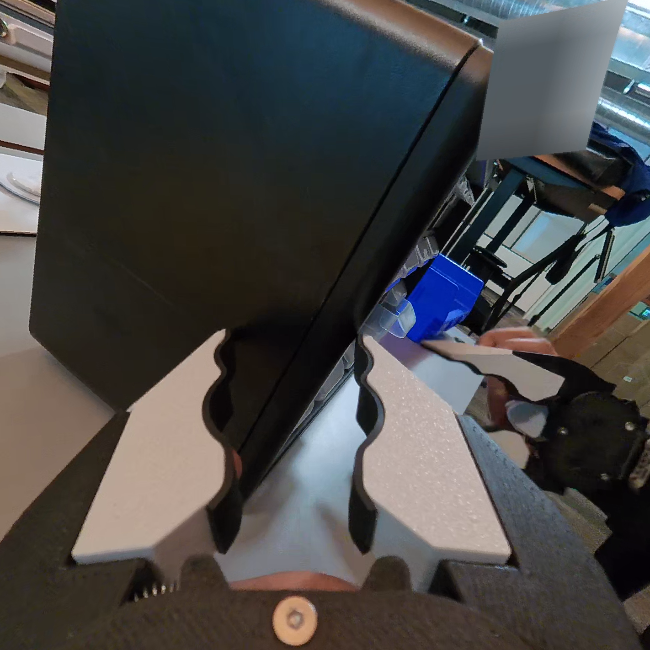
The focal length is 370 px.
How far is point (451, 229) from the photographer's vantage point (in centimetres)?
35.3

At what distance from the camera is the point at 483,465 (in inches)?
3.06

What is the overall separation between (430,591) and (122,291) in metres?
0.167

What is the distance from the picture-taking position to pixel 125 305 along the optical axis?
0.170 meters

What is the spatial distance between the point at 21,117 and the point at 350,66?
2.140 feet

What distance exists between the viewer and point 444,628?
46 millimetres

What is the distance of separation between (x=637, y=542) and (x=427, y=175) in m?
0.390

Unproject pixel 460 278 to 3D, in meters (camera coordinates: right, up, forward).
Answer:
(0.244, 0.078, 0.704)

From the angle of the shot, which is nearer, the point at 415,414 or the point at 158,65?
the point at 415,414

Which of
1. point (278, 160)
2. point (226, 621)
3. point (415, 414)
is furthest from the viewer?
point (278, 160)

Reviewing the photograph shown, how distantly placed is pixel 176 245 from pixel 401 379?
10.5cm

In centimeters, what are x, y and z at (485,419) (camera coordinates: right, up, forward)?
(47.3, -28.8, 109.8)

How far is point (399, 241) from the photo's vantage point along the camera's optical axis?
0.124 metres

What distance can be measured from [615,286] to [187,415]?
10.083 feet

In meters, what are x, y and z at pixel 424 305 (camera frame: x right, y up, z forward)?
(0.141, 0.023, 0.546)

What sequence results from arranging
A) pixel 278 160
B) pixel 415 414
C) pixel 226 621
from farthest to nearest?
1. pixel 278 160
2. pixel 415 414
3. pixel 226 621

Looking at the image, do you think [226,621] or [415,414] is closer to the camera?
[226,621]

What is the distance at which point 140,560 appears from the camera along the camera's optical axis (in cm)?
5.5

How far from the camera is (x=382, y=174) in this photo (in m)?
0.118

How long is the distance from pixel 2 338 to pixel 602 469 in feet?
1.337

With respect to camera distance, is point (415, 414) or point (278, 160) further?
point (278, 160)

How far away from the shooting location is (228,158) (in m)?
0.134

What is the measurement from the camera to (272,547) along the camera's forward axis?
0.185 metres
